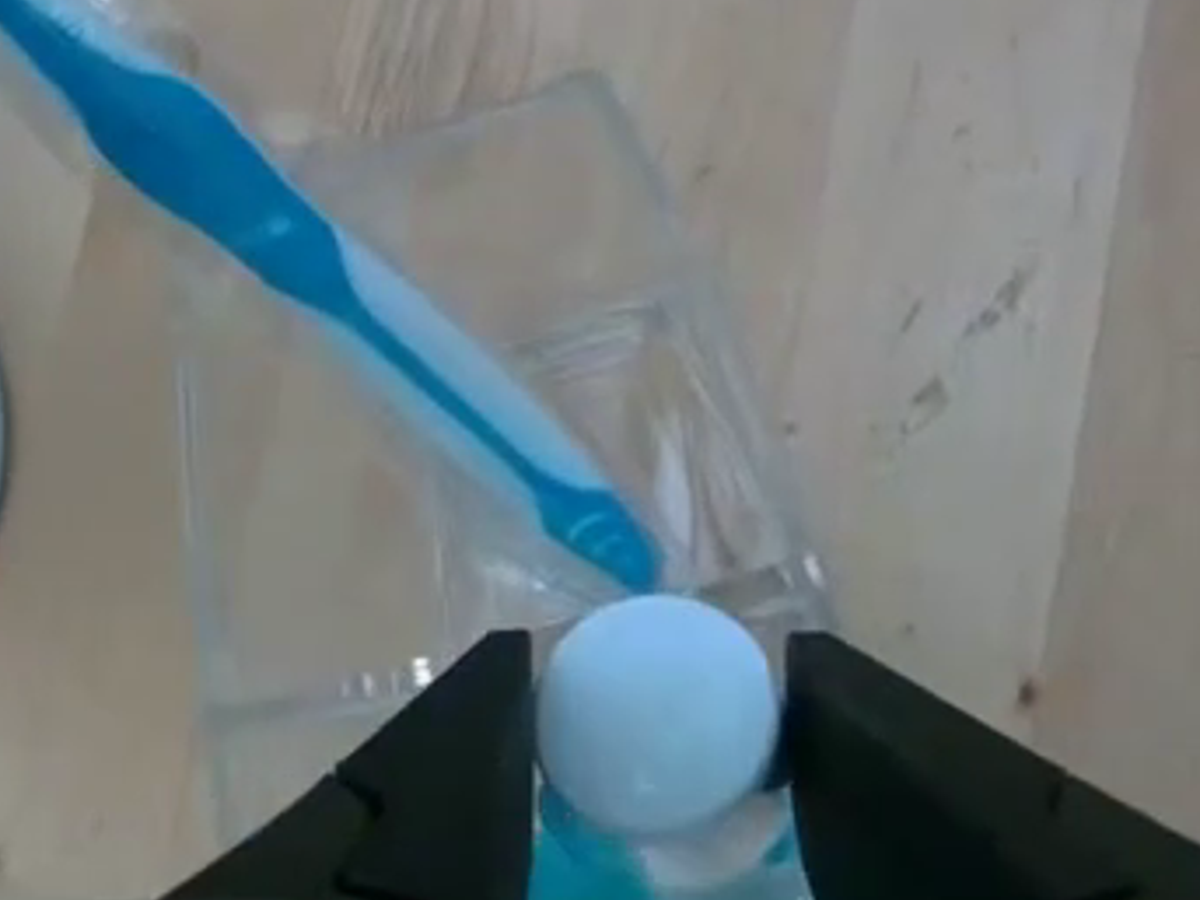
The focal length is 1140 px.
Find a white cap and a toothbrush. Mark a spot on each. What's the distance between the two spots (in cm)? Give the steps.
White cap: at (655, 695), depth ≈ 9.7 cm
Toothbrush: at (166, 134), depth ≈ 11.7 cm
Difference across the image ≈ 7.3 cm
Depth difference = 11.7 − 9.7 = 2.0 cm
Total distance = √(difference across the image² + depth difference²) = √(7.3² + 2.0²) = 7.6 cm
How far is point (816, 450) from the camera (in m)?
0.19
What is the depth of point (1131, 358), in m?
0.18
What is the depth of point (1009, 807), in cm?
7.0
